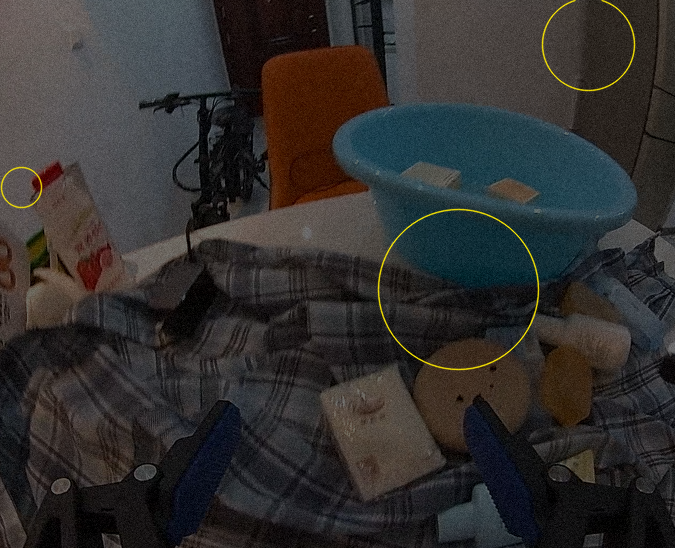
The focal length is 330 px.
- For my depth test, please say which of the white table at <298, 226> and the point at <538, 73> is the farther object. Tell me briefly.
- The point at <538, 73>, I'd say.
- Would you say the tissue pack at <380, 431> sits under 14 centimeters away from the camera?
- No
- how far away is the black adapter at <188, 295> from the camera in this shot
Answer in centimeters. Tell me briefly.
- About 28.5 centimeters.
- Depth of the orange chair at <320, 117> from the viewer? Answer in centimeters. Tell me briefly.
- 92.3 centimeters, roughly.
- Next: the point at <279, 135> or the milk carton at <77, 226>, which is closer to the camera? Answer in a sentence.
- The milk carton at <77, 226> is in front.
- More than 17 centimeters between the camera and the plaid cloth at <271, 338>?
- Yes
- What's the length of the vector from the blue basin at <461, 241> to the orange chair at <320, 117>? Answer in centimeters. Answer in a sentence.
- My estimate is 83.3 centimeters.
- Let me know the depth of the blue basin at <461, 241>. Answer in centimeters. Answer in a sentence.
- I'd say 23.7 centimeters.
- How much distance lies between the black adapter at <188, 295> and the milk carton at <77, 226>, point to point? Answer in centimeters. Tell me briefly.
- Just about 16.0 centimeters.
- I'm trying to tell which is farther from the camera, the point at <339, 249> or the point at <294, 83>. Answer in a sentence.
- The point at <294, 83> is deeper.
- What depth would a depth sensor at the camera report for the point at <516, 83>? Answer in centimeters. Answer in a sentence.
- I'd estimate 123.5 centimeters.
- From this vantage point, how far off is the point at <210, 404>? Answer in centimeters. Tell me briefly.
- Roughly 19.8 centimeters from the viewpoint.
